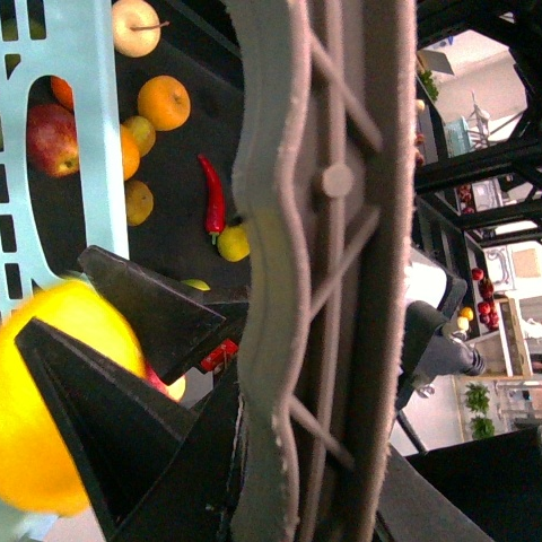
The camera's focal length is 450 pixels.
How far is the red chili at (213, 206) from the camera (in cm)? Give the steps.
Physical size ≈ 13.5 cm
Opposite edges: (209, 161), (217, 234)
Size in the image = √((217 − 209)² + (234 − 161)²) = 73 px
Depth = focal length × physical size ÷ size in the image = 450 × 13.5 ÷ 73 = 83.2 cm
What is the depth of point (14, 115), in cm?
23.7
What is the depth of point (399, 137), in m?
0.061
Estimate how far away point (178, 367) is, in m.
0.167
